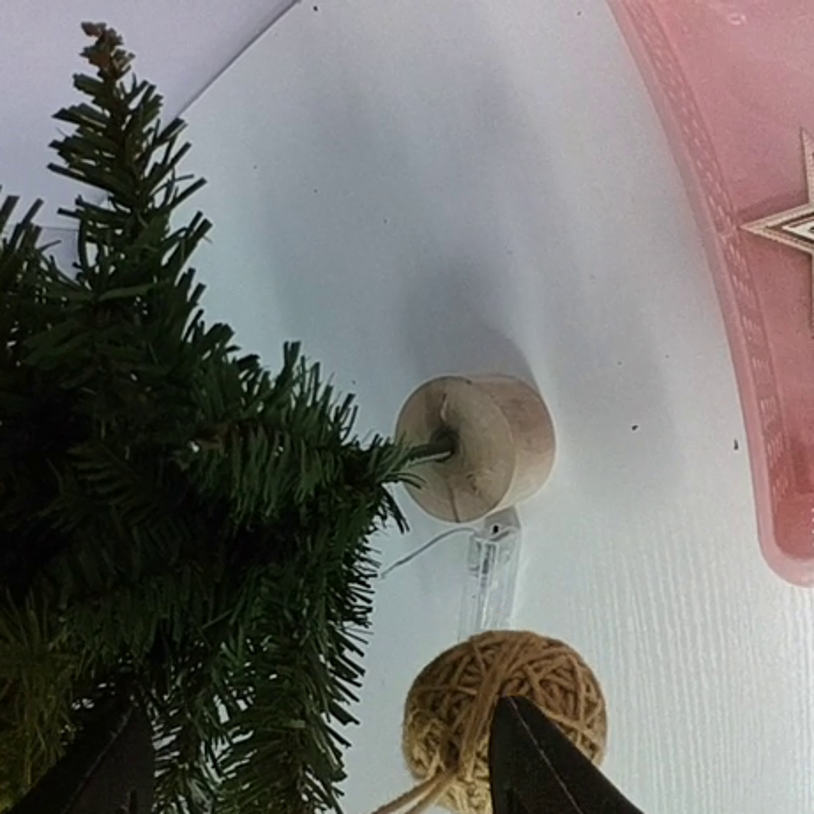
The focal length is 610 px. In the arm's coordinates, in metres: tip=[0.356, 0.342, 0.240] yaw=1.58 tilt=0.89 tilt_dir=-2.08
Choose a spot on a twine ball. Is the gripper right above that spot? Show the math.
Twine ball: pixel (550, 680)
Going straight down, the gripper lands at: (512, 626)
Gap right in the image ≈ 0.013 m
Gap up in the image ≈ -0.009 m
Image right, in the arm's axes = (cos(yaw), sin(yaw)) = (cos(1.58), sin(1.58)) = (-0.009, 1.000)
Image up, in the arm's axes = (-sin(yaw), cos(yaw)) = (-1.000, -0.009)
Move = gap right · image right + gap up · image up = 0.013 · (-0.009, 1.000) + (-0.009) · (-1.000, -0.009) = (0.009, 0.013) m
Goal = tip + move = (0.356, 0.342) + (0.009, 0.013) = (0.365, 0.355) m
Distance to move = √(0.009² + 0.013²) = 0.016 m
Lined up (within 0.02 m)? 0.016 < 0.02, so yes
